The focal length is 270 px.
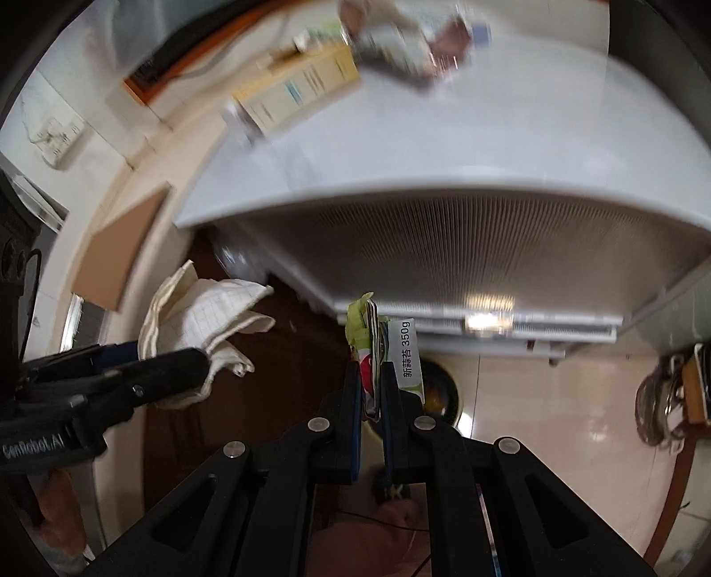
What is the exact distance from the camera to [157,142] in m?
0.423

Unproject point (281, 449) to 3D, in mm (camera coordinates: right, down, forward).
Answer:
(-23, 39, 64)

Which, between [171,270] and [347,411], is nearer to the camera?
[347,411]

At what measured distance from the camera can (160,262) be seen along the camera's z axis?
8.45 inches

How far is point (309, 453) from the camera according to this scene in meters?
0.066

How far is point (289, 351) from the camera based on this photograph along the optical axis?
48.7 centimetres

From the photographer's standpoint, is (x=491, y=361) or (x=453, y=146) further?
(x=491, y=361)

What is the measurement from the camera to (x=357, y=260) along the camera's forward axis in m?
0.336

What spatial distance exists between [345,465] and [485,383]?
0.793 meters

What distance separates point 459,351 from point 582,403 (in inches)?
18.44

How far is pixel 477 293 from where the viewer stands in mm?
365

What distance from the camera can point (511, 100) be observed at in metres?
0.144

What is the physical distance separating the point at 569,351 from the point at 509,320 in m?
0.523

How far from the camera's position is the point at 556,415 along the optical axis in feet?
2.105

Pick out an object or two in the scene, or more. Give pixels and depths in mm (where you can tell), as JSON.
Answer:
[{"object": "round bin", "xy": [439, 391]}, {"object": "yellow box", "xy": [297, 89], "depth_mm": 199}]

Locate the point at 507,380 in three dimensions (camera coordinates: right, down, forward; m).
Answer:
(0.425, 0.228, 0.726)

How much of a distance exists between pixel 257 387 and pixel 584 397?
911mm

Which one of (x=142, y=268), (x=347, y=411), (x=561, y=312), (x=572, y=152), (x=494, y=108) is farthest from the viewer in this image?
(x=561, y=312)
